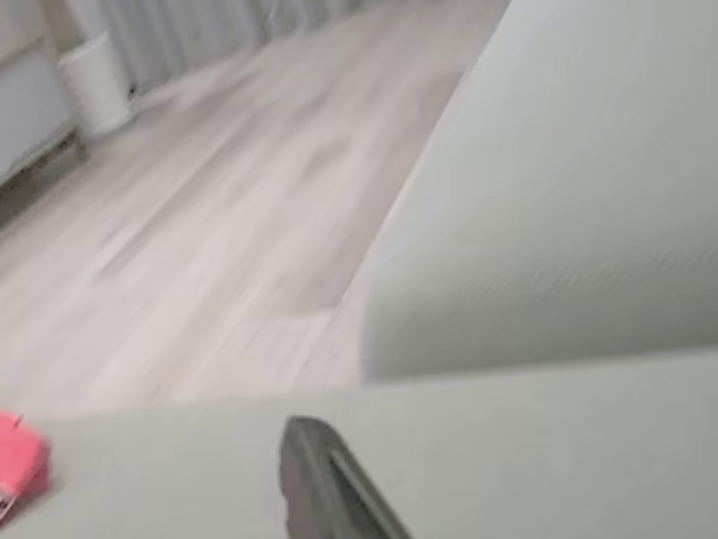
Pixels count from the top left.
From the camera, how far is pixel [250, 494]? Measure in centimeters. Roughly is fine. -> approximately 40 centimeters
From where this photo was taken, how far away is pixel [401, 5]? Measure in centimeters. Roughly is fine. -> approximately 361 centimeters
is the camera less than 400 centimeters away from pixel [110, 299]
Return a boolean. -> true
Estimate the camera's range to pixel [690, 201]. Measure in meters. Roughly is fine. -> approximately 0.61 meters
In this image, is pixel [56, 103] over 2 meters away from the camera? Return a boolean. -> true
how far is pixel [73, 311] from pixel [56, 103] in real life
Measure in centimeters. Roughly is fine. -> approximately 159 centimeters
